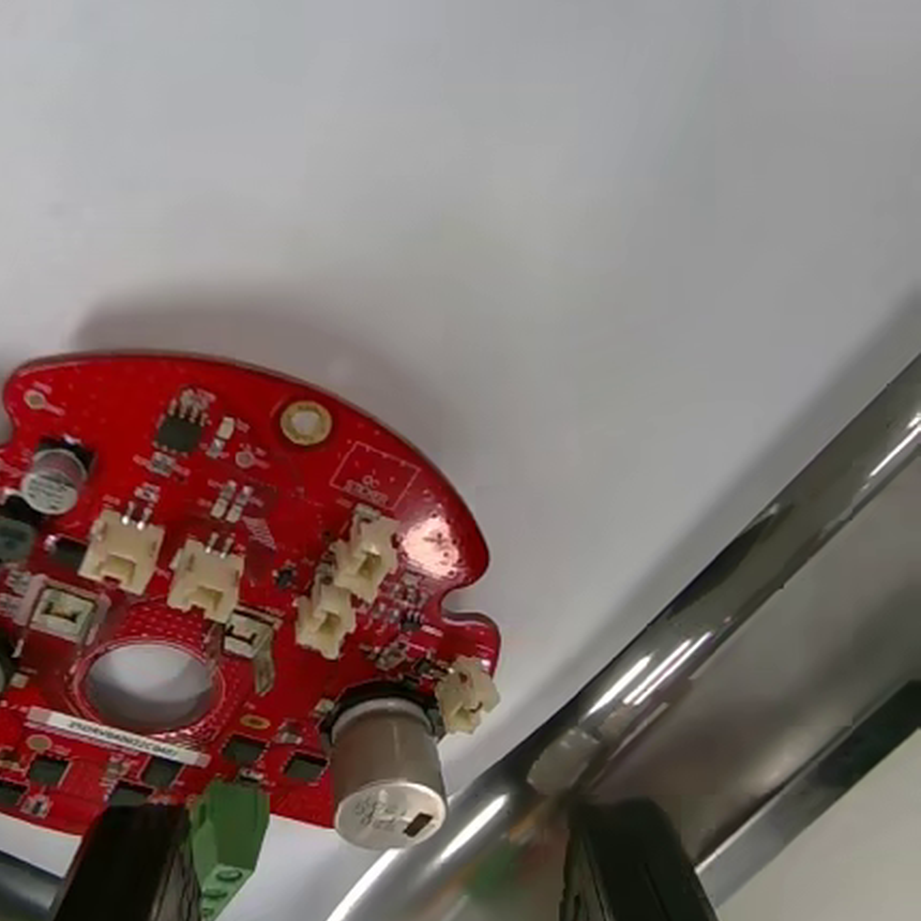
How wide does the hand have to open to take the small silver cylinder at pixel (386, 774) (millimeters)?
15 millimeters
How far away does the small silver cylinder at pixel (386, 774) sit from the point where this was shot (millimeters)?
112 millimeters
